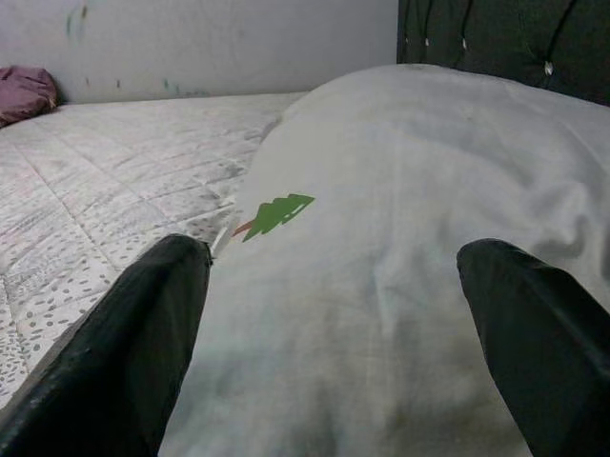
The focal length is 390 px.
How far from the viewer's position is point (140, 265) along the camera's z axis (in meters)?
0.076

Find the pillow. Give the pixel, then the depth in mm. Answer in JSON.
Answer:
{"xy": [400, 248], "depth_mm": 182}

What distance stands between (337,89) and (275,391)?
299mm

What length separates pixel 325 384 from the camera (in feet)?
0.546

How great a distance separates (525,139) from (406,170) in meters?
0.068

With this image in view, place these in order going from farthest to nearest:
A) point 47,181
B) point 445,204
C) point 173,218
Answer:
point 47,181 > point 173,218 > point 445,204

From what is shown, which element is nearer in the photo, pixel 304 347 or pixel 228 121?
pixel 304 347

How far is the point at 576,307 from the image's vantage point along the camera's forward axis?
0.068 meters

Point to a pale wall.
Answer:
(192, 43)

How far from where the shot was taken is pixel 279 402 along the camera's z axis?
0.171m

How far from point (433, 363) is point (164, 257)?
0.399 feet

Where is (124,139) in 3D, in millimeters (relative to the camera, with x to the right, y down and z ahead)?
(-454, -216, 958)

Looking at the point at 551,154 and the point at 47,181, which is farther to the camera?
the point at 47,181

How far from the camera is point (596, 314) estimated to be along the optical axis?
66 millimetres

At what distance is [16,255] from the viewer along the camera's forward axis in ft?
1.589

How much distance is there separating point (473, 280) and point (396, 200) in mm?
106

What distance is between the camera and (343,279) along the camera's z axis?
0.599ft

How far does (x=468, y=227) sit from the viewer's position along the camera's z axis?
17.8cm

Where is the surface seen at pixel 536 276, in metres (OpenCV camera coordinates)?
(0.045, 0.010, 0.076)
